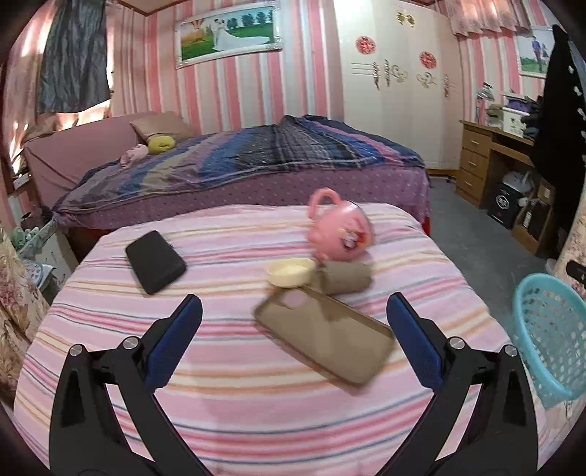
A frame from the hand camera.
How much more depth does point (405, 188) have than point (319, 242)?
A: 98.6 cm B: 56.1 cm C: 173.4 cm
B
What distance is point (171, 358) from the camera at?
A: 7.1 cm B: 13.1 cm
A
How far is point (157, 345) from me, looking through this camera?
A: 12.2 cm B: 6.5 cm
B
